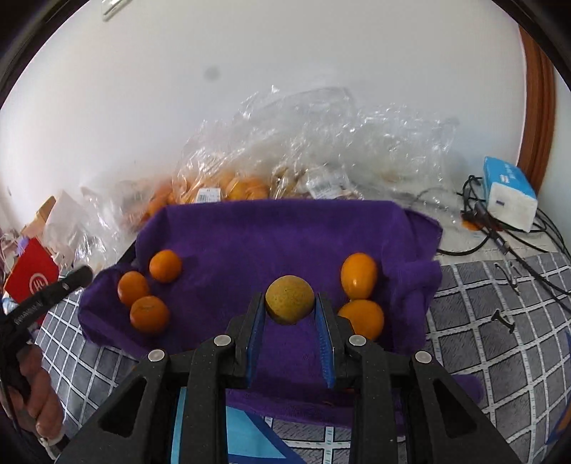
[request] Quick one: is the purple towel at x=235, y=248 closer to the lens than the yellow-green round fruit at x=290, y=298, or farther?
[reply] farther
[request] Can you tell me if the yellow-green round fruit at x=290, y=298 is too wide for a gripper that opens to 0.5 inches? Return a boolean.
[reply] true
